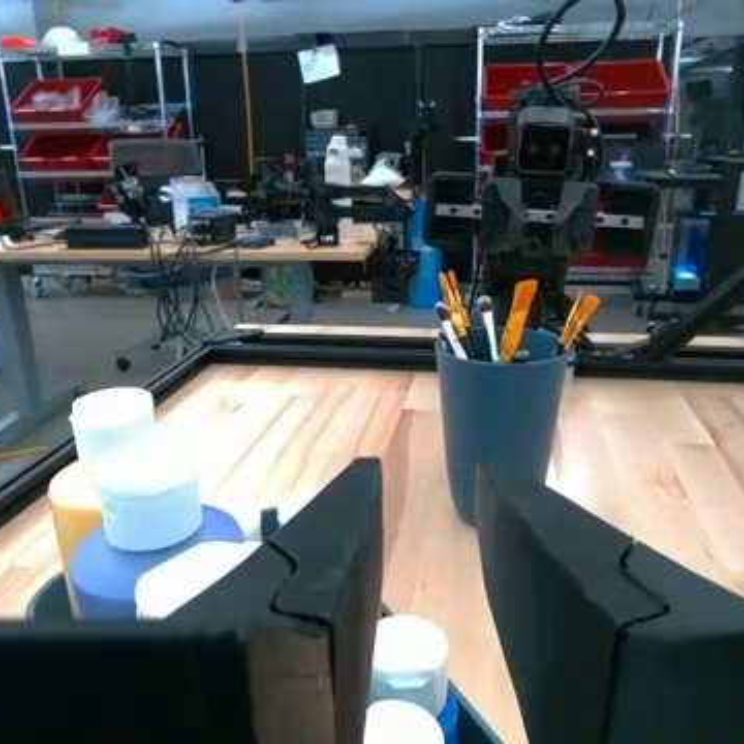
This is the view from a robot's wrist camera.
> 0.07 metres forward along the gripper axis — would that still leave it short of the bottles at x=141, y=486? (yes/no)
Yes
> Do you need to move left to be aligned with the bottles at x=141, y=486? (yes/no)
Yes
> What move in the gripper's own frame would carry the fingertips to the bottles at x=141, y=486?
Left by 0.088 metres / down by 0.056 metres / forward by 0.103 metres
